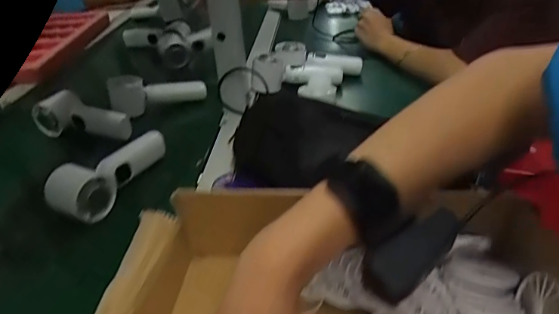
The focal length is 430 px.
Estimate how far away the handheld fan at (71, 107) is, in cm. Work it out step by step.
Opposite edges: (31, 114), (129, 117)
Actual size ≈ 14.8 cm
Size in the image = √((129 - 31)² + (117 - 114)²) = 98 px
Distance = focal length × actual size / size in the image = 430 × 14.8 / 98 = 64.9 cm
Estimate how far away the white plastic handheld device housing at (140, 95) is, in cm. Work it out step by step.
Opposite edges: (109, 96), (206, 96)
Actual size ≈ 16.1 cm
Size in the image = 206 - 109 = 97 px
Distance = focal length × actual size / size in the image = 430 × 16.1 / 97 = 71.4 cm
